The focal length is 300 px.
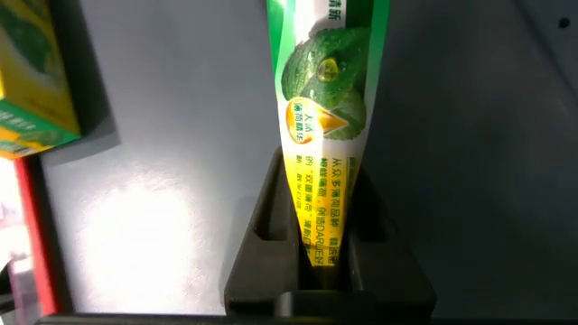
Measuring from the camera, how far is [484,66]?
17.3 centimetres

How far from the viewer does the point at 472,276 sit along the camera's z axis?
0.483 feet

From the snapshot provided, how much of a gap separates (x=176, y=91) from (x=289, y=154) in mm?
108

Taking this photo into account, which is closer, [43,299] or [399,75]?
[43,299]

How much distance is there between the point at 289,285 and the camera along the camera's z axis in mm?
70

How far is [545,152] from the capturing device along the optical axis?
0.165 meters

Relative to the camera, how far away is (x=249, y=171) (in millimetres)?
151

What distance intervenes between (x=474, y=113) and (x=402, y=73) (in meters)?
0.046

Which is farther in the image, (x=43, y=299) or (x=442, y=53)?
(x=442, y=53)

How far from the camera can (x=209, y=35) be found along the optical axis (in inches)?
6.64

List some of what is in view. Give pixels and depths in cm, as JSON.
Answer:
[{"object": "box", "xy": [34, 77], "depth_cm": 12.6}]

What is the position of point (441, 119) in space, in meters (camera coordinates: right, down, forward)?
(0.085, -0.022, 0.163)

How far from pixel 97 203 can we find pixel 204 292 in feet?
0.217

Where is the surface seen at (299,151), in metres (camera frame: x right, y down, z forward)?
(0.003, -0.002, 0.073)

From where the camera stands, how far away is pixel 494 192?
0.158 metres

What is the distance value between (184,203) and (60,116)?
2.68 inches

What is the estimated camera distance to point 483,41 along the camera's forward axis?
0.177 meters
